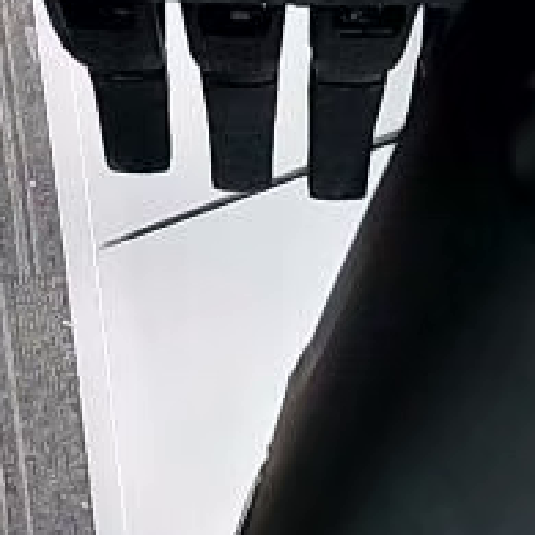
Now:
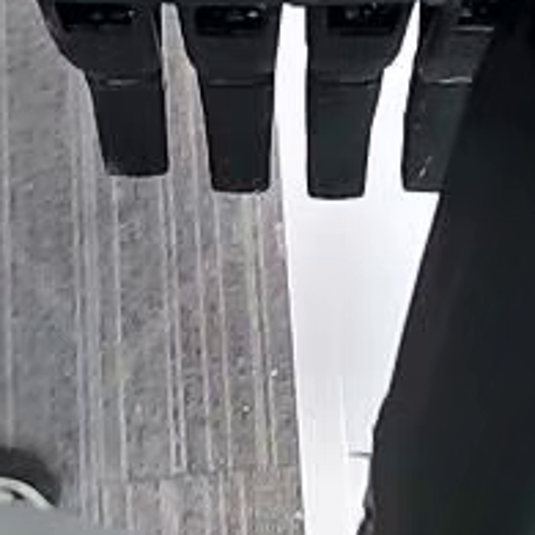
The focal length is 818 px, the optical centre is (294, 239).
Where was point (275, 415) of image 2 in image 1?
[37, 226]
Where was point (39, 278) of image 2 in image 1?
out of view
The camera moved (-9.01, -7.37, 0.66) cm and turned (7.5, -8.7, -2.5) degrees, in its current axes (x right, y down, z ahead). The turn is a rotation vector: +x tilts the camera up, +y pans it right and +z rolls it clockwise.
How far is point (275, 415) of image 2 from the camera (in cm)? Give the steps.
Same point in image 1: (37, 226)
Lens distortion: small
Without the rotation = (37, 226) rotated by (-7.5, 8.7, 2.5) degrees = (166, 324)
Disparity in x = 166 − 275 = -109 px
Pixels from centre = 166 − 294 = -128 px
Depth = (focal length × move right − pixels from centre × move ahead) ÷ disparity = (818 × (-9.01) − (-128) × 0.66) ÷ (-109) = (-7370.18 − (-84.48)) ÷ (-109) = -7285.7 ÷ (-109) = 66.8 cm
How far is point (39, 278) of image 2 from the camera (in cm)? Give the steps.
Same point in image 1: out of view, so can't triangulate
Estimated depth ≈ 61.7 cm
